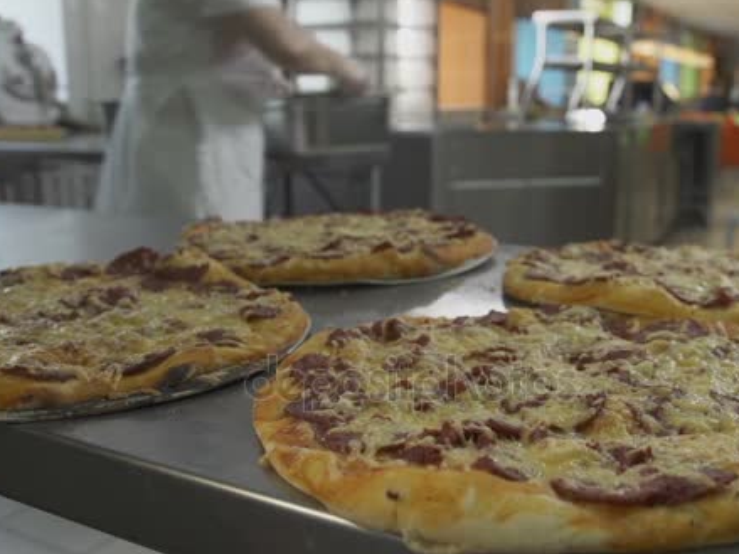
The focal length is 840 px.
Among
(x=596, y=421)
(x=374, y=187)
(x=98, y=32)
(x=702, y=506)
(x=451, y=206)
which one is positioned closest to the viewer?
(x=702, y=506)

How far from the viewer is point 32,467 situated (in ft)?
3.23

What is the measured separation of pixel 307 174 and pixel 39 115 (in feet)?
6.07

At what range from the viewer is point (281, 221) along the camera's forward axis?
218 centimetres

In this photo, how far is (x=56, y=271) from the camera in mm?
1680

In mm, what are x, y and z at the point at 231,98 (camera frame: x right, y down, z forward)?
(-455, -590, 2812)

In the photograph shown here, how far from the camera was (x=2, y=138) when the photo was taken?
4.66 m

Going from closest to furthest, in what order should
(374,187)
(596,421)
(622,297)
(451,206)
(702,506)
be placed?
(702,506)
(596,421)
(622,297)
(374,187)
(451,206)

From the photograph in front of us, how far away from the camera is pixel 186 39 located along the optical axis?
2716 millimetres

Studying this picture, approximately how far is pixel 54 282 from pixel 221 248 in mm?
360

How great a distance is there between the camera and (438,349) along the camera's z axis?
122 cm

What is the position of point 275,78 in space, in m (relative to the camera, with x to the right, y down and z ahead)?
(-0.32, -0.67, 2.85)

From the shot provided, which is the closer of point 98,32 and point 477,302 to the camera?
point 477,302

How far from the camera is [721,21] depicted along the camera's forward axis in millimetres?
17841

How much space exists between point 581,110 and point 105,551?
5.67 meters

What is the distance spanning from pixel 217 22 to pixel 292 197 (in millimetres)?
2212

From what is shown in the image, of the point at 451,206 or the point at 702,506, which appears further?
the point at 451,206

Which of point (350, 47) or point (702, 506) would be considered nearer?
point (702, 506)

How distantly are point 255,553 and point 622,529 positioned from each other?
357 millimetres

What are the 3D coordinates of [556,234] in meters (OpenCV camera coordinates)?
(1.14, -0.26, 5.10)

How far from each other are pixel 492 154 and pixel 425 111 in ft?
10.4

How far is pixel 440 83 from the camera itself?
864cm

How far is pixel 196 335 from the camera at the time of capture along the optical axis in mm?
1246
